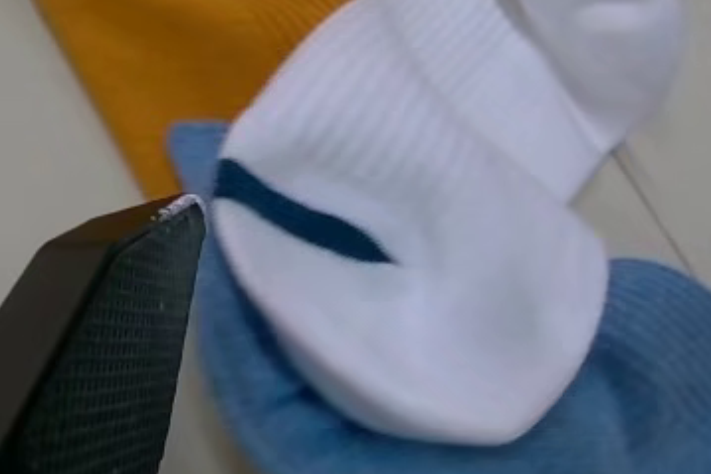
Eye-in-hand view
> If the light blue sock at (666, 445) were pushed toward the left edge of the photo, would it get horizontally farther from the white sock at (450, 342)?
no
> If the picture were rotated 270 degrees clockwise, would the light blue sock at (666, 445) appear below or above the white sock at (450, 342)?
above
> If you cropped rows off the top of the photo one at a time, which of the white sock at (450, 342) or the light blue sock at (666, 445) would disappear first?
the white sock
